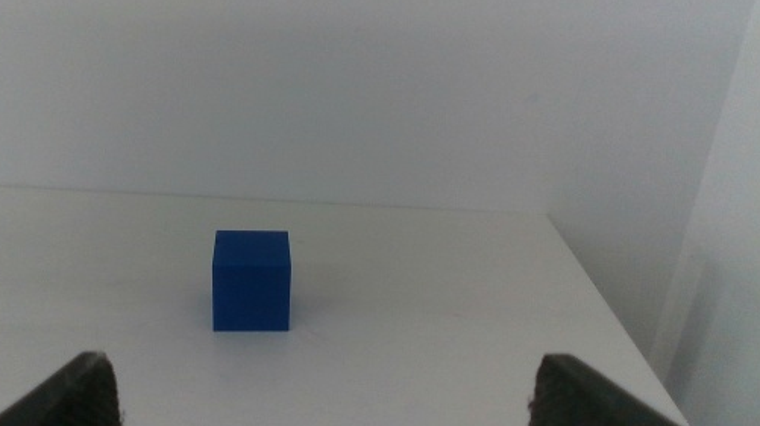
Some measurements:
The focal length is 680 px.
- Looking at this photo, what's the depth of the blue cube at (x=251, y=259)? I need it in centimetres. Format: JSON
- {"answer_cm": 43.6}
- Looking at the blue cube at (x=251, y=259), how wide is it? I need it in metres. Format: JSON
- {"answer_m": 0.049}
